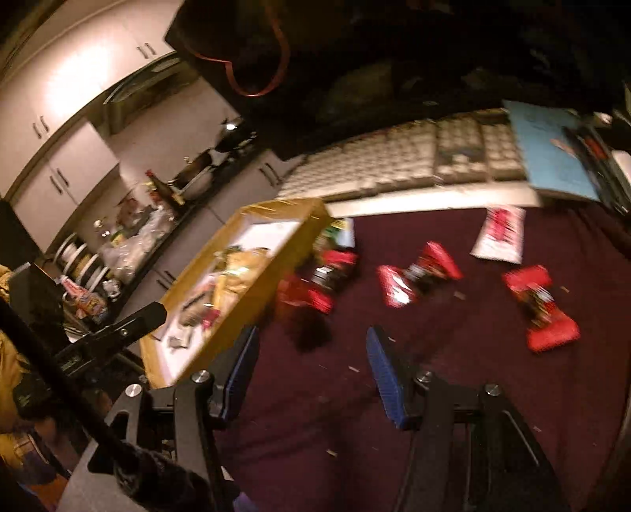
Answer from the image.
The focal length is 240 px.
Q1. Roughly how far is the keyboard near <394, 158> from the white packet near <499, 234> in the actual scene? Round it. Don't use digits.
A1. eighteen centimetres

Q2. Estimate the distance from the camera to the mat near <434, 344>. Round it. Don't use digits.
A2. fourteen centimetres

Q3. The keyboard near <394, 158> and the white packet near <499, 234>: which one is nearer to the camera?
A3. the white packet

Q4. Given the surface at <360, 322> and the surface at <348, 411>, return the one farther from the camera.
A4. the surface at <360, 322>

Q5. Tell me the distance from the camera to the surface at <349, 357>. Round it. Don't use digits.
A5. eighteen centimetres

